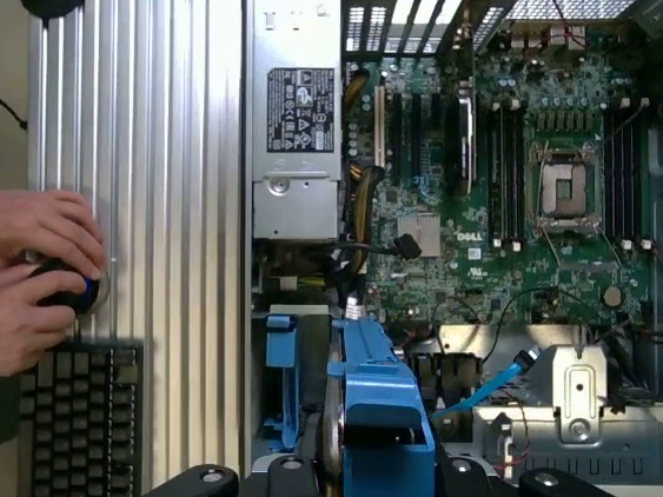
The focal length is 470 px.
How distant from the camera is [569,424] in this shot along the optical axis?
1.335 ft

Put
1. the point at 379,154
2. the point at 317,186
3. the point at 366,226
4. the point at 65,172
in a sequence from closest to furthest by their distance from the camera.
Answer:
1. the point at 317,186
2. the point at 366,226
3. the point at 379,154
4. the point at 65,172

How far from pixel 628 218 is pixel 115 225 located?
0.559 meters

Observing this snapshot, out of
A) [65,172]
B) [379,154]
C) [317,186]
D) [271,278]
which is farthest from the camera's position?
[65,172]

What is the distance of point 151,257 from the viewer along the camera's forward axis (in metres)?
0.517

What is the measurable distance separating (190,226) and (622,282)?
1.550ft

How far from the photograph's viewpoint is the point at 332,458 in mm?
117

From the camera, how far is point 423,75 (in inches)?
19.66

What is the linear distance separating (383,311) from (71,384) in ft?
1.110

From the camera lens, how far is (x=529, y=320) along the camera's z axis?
0.492 meters

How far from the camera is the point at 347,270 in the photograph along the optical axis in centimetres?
42.4

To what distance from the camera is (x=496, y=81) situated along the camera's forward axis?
49.7cm

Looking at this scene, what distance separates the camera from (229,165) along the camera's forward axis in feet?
1.702

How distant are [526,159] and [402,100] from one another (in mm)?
147

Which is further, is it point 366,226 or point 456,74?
point 456,74

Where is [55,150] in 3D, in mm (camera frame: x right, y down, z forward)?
(-313, -112, 519)

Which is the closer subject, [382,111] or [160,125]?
[382,111]

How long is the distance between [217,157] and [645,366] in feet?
1.693

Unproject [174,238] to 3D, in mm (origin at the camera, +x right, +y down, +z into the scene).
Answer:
(-175, -11, 517)

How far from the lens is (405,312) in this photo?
19.35 inches

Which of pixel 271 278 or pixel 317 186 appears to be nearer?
pixel 317 186

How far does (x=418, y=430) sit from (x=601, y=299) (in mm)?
456

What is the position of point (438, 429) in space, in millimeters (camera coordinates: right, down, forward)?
(95, 161, 409)
